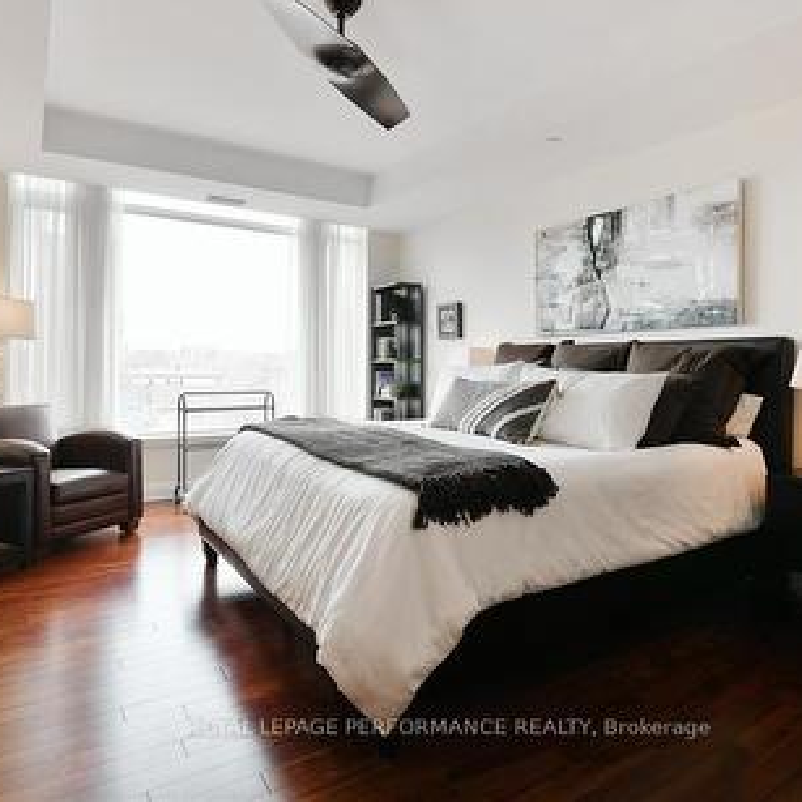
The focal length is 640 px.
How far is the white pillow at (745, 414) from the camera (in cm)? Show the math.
Endpoints: (754, 394), (737, 438)
Physical span ≈ 22.6 cm
Span in the image = √((754 - 737)² + (438 - 394)²) = 47 px
Distance = focal length · physical span / span in the image = 640 · 22.6 / 47 = 307.7 cm
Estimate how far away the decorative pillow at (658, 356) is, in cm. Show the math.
Endpoints: (630, 349), (690, 348)
Physical span ≈ 32.0 cm
Span in the image = √((690 - 630)² + (349 - 348)²) = 60 px
Distance = focal length · physical span / span in the image = 640 · 32.0 / 60 = 341.3 cm
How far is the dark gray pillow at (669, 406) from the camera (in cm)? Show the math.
Endpoints: (684, 374), (653, 447)
Physical span ≈ 35.7 cm
Span in the image = √((684 - 653)² + (447 - 374)²) = 79 px
Distance = focal length · physical span / span in the image = 640 · 35.7 / 79 = 289.2 cm
